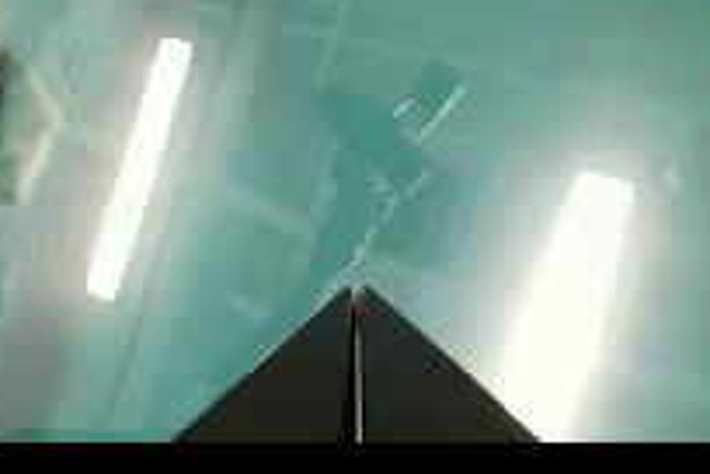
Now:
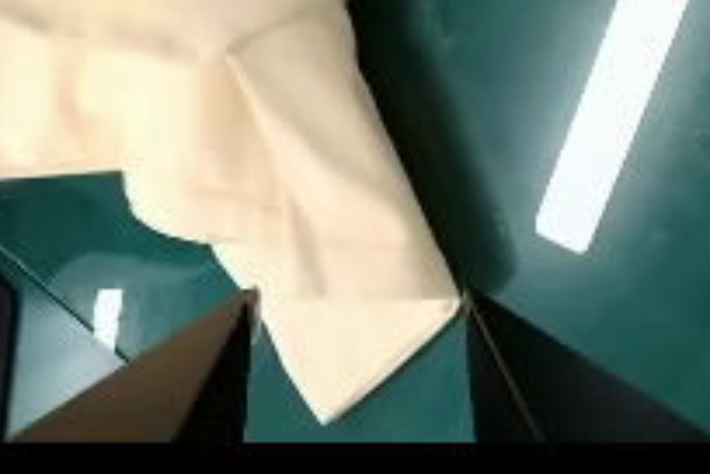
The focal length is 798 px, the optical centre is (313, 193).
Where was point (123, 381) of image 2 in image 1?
on the gripper
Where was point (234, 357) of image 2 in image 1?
on the gripper
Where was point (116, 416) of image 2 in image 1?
on the gripper
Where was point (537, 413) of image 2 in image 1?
on the gripper
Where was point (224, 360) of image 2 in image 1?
on the gripper
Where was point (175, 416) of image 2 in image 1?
on the gripper
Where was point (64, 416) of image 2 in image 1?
on the gripper
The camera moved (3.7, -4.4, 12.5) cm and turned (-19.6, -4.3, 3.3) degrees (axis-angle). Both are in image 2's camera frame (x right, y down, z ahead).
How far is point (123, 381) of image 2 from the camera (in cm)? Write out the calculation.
In image 1: it moves with the camera, so can't triangulate
Estimated depth: about 12.3 cm
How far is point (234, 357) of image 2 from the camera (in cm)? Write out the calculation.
In image 1: it moves with the camera, so can't triangulate
Estimated depth: about 14.8 cm
